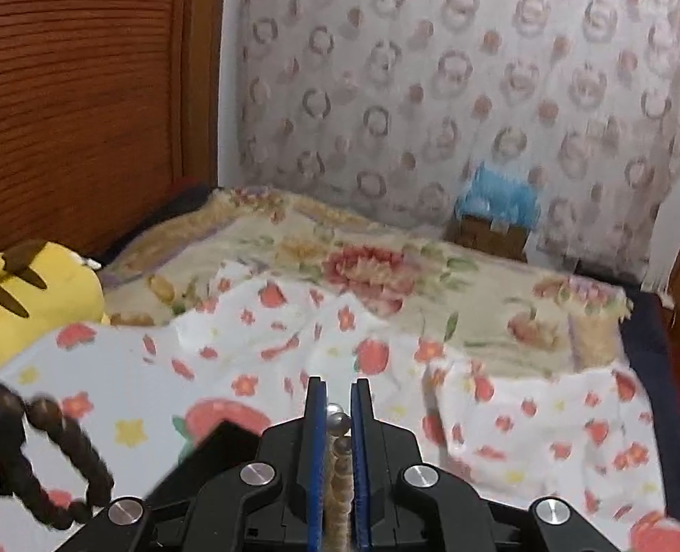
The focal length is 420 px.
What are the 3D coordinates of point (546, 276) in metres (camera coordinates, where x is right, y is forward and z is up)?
(0.617, 1.165, 0.001)

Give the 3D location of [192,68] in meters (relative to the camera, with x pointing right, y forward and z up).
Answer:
(-0.463, 1.163, 0.656)

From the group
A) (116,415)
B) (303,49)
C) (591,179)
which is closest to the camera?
(116,415)

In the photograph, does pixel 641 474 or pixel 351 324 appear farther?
pixel 351 324

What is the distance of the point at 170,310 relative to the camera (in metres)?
0.851

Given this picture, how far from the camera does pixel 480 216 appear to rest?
68.58 inches

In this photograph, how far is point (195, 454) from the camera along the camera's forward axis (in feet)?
0.769

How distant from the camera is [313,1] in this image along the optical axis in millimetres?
1723

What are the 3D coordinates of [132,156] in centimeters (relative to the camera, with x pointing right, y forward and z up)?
(-57.4, 104.2, 33.5)

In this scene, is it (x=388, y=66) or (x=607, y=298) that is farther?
(x=388, y=66)

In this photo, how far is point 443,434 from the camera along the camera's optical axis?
24.44 inches

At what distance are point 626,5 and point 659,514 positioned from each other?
188.3 centimetres

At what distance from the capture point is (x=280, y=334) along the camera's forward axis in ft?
2.725

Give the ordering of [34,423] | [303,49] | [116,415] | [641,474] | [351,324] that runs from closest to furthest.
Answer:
[34,423]
[116,415]
[641,474]
[351,324]
[303,49]

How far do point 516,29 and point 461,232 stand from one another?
95.6 cm

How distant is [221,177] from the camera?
2329 mm

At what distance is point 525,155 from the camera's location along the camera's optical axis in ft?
5.756

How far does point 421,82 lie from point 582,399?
154.5 cm

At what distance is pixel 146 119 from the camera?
104.9 cm

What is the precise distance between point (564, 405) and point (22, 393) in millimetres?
828

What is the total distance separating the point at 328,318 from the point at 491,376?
13.57 inches

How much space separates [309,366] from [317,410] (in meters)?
0.665

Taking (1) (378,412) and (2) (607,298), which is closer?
(1) (378,412)
